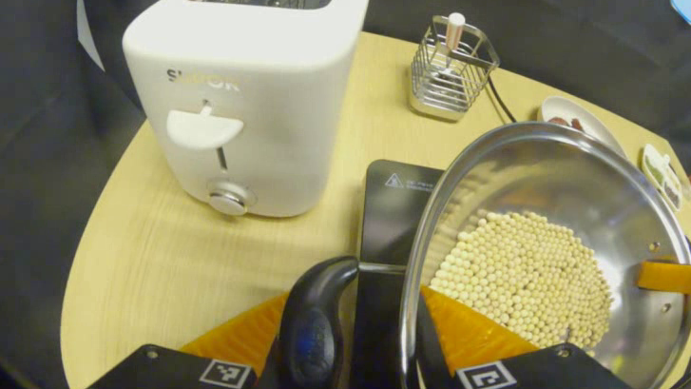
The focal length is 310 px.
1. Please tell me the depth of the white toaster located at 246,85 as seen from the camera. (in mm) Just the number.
121
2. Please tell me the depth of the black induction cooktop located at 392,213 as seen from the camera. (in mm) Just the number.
207
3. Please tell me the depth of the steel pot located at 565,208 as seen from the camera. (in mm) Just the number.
208
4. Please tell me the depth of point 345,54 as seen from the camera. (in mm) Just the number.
123
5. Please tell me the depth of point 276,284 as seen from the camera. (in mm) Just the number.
222
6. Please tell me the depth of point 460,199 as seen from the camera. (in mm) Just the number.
175
